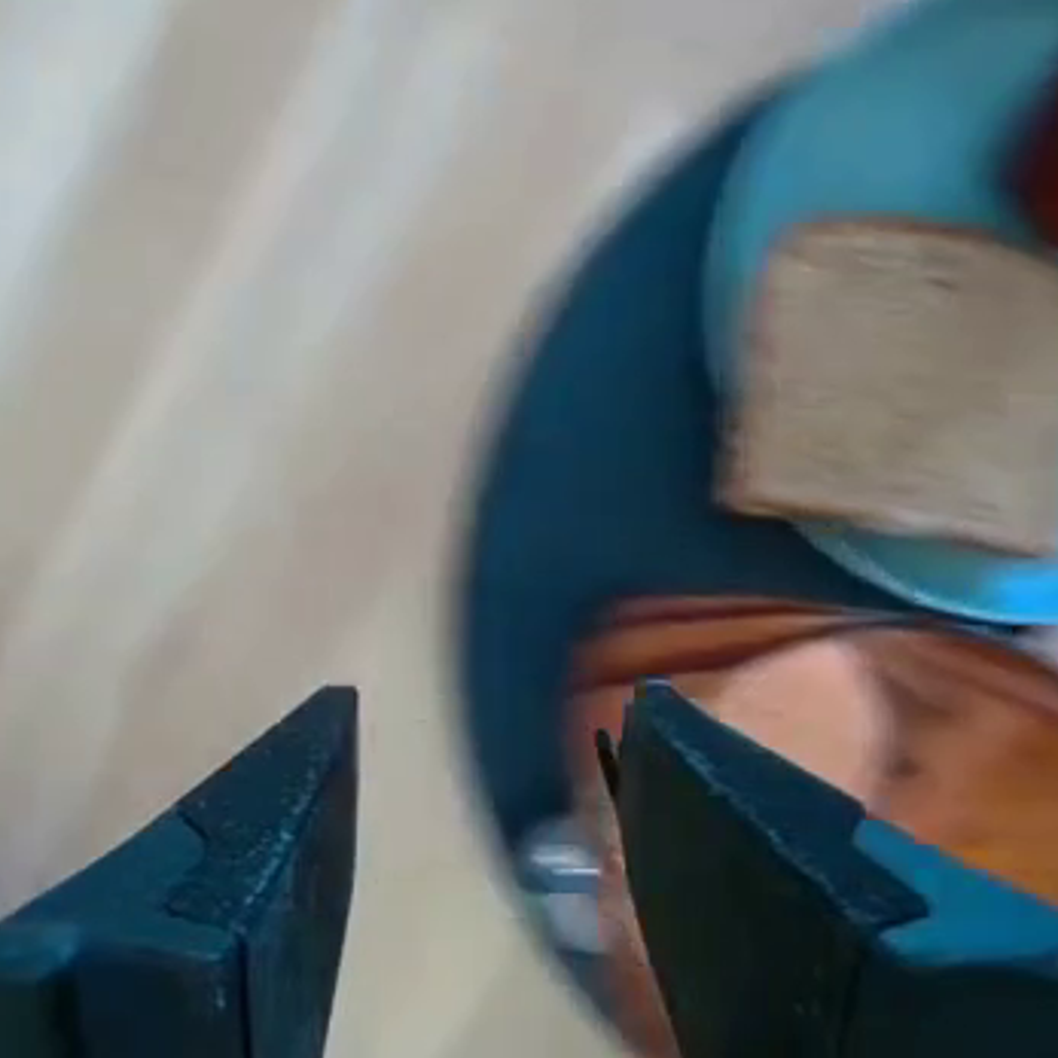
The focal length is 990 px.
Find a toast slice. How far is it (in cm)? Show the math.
Pixel: (916, 355)
Edges: (892, 532), (939, 228)
Span in the image = sqrt((939 - 892)^2 + (532 - 228)^2) = 308 px
Physical span: about 8.8 cm
Depth = focal length * physical span / span in the image = 990 * 8.8 / 308 = 28.3 cm
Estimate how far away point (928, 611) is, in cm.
29.2
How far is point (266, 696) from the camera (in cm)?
31.7
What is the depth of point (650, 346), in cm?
29.9
